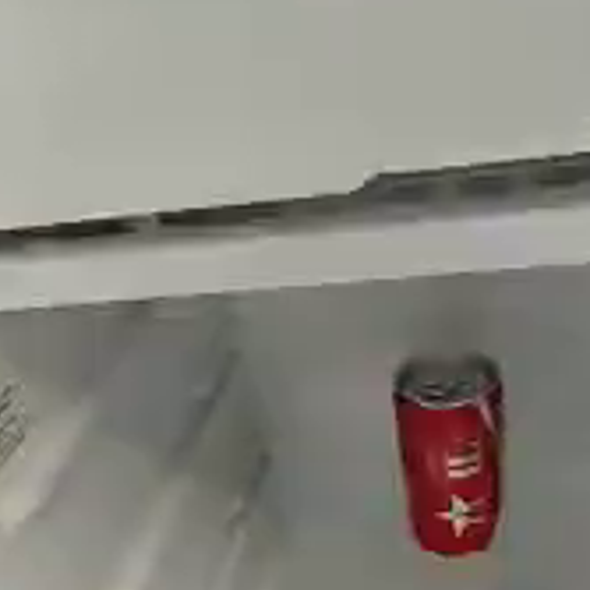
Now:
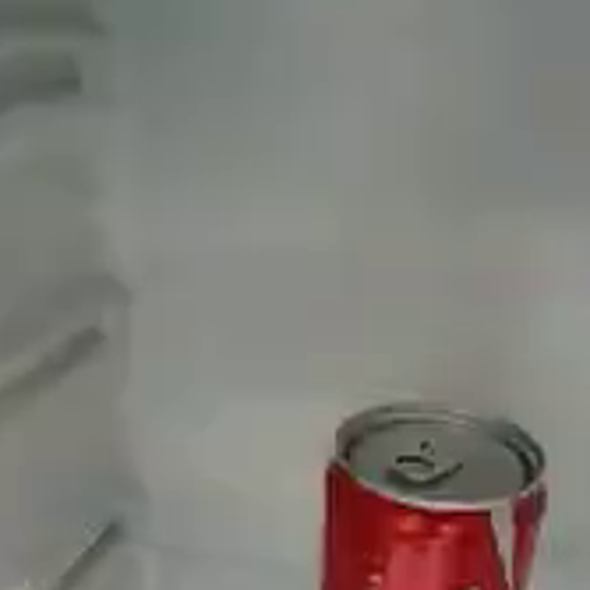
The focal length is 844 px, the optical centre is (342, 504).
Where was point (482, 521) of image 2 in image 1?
[473, 407]
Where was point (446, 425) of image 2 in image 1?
[447, 363]
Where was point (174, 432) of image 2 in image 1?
[287, 395]
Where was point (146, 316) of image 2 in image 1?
[259, 331]
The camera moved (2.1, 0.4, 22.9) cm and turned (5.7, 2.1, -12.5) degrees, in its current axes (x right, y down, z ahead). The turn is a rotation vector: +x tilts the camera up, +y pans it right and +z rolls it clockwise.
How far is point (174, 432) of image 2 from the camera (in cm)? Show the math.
Match in image 1: (287, 395)
Lens distortion: small
Corrected for the turn = (287, 395) rotated by (-5.7, -2.1, 12.5) degrees = (272, 466)
Shift in x = 272 - 174 = 98 px
Pixels from centre = 272 - 342 = -70 px
Depth = (focal length * move right - pixels from centre * move ahead) / shift = (844 * 2.1 - (-70) * 22.9) / 98 = (1772.4 - (-1603)) / 98 = 3375.4 / 98 = 34.4 cm
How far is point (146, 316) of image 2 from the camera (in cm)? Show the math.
Match in image 1: (259, 331)
Lens distortion: small
Corrected for the turn = (259, 331) rotated by (-5.7, -2.1, 12.5) degrees = (259, 399)
Shift in x = 259 - 146 = 113 px
Pixels from centre = 259 - 342 = -83 px
Depth = (focal length * move right - pixels from centre * move ahead) / shift = (844 * 2.1 - (-83) * 22.9) / 113 = (1772.4 - (-1900.7)) / 113 = 3673.1 / 113 = 32.5 cm
